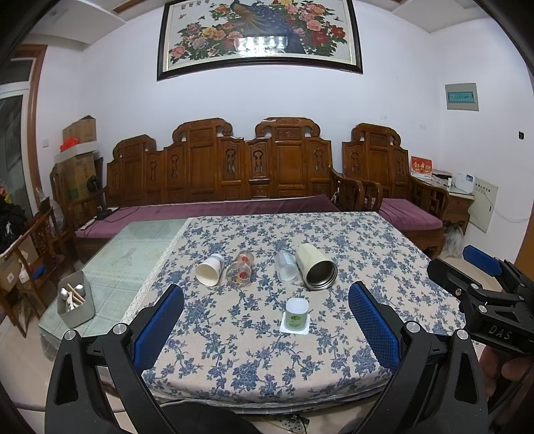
If a spotlight sweeping sideways lit the white paper cup at pixel (209, 270) first and then the small green-labelled yogurt cup at pixel (294, 314), which way was it moving, left or right?
A: right
B: left
A
A curtain drawn across the picture starting from the left side would cover which first, the white paper cup at pixel (209, 270) or the small green-labelled yogurt cup at pixel (294, 314)?
A: the small green-labelled yogurt cup
B: the white paper cup
B
